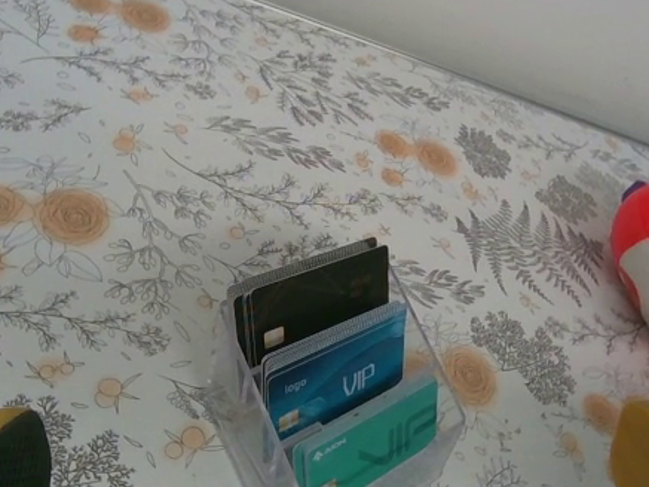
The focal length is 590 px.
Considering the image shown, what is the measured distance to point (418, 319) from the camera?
0.380 metres

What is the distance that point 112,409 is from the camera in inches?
11.22

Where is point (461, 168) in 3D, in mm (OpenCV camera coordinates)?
(117, -65, 502)

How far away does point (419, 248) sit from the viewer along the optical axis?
427 millimetres

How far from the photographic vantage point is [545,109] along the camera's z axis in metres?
0.618

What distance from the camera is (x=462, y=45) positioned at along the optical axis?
624mm

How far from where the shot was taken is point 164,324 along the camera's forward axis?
320mm

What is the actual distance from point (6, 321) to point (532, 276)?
1.191ft

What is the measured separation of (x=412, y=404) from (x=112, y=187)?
215 millimetres

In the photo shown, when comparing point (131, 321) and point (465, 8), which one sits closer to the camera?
point (131, 321)

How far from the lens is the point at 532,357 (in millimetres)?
413

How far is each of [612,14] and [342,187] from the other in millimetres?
381

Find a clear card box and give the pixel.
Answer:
(337, 455)

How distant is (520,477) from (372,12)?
0.452 meters

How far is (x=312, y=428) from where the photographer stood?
26.5 centimetres

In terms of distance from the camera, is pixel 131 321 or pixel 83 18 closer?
pixel 131 321

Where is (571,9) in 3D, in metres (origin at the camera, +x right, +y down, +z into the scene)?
(0.253, -0.240, 0.588)

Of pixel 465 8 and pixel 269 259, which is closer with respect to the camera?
pixel 269 259
